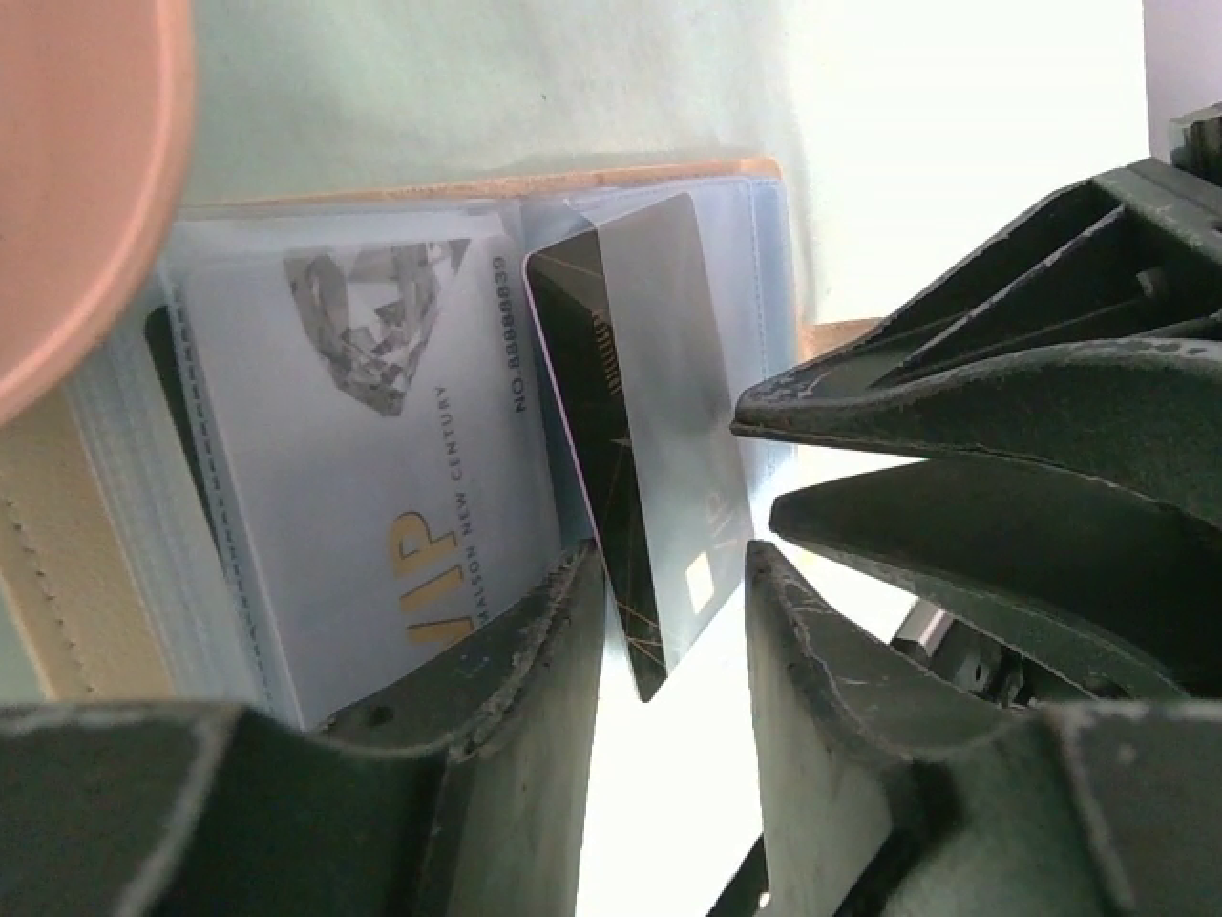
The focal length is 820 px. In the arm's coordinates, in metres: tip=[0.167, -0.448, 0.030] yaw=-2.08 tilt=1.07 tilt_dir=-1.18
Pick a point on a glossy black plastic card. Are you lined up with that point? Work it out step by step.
Glossy black plastic card: at (640, 440)
Where the gripper would land if lowered vertically: (627, 549)
Offset right in the picture ≈ 0.003 m
Offset up in the picture ≈ 0.021 m
Picture right, in the arm's axes = (cos(yaw), sin(yaw)) = (cos(-2.08), sin(-2.08)) = (-0.487, -0.873)
Picture up, in the arm's axes = (-sin(yaw), cos(yaw)) = (0.873, -0.487)
Move = offset right × picture right + offset up × picture up = 0.003 × (-0.487, -0.873) + 0.021 × (0.873, -0.487) = (0.017, -0.013) m
New position = tip + move = (0.167, -0.448) + (0.017, -0.013) = (0.184, -0.461) m
Distance to move = √(0.017² + (-0.013)²) = 0.021 m
Lined up (within 0.02 m)? 0.021 ≥ 0.02, so no
